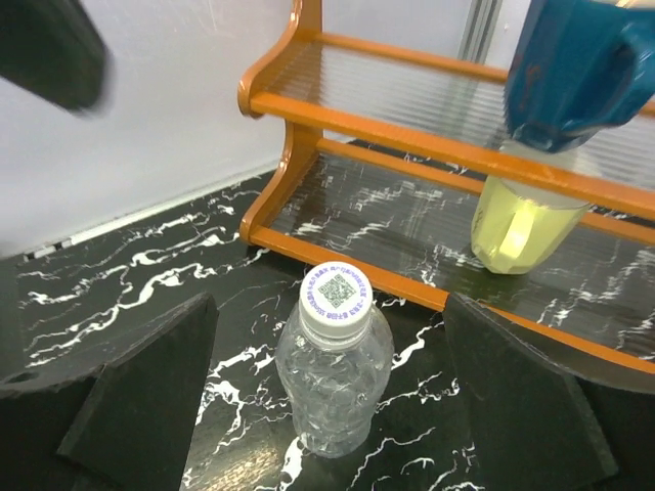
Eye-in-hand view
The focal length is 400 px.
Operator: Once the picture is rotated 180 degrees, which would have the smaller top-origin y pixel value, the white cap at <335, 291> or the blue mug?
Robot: the white cap
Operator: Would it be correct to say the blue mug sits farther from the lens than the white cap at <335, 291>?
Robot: yes
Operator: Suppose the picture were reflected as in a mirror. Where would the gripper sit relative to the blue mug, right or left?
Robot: right
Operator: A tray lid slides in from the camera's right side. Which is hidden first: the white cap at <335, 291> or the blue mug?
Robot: the blue mug
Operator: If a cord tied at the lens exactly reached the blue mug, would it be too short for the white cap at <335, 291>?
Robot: no
